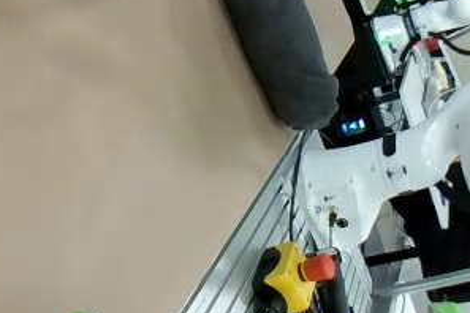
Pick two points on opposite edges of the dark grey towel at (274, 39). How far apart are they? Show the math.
True size ≈ 8.0 cm
Edge pixels: (243, 52), (313, 25)
Size in pixels = √((313 − 243)² + (52 − 25)²) = 75 px
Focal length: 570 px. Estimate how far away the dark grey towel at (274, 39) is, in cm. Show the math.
Depth = focal length × true size ÷ size in pixels = 570 × 8.0 ÷ 75 = 60.8 cm
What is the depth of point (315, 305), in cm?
92.8
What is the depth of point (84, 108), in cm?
36.3
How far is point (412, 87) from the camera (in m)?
2.31
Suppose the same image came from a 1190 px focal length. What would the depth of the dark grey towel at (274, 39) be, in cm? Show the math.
Depth = focal length × true size ÷ size in pixels = 1190 × 8.0 ÷ 75 = 126.9 cm
